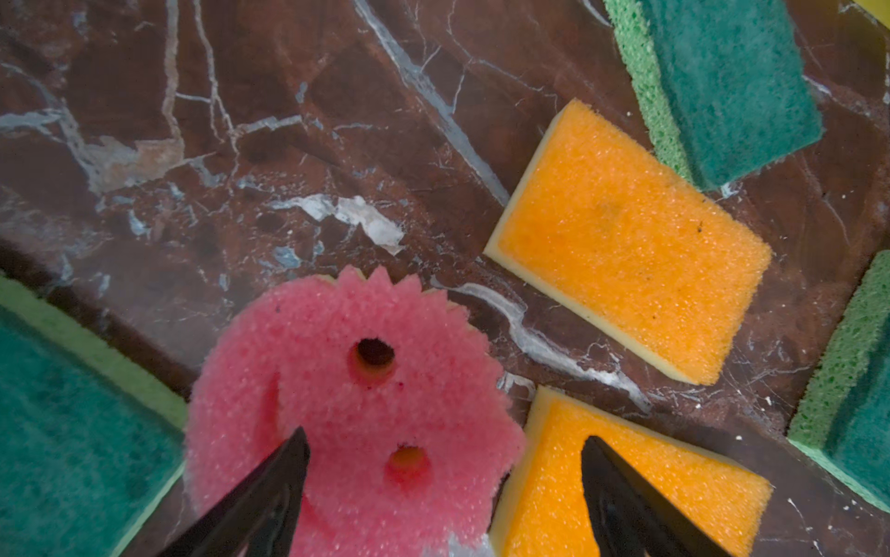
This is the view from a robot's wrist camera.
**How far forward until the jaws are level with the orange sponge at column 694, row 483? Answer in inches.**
about 0.9 in

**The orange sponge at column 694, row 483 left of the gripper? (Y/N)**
N

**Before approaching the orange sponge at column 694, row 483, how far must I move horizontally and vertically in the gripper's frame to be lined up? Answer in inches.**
right by 4.5 in, down by 2.1 in

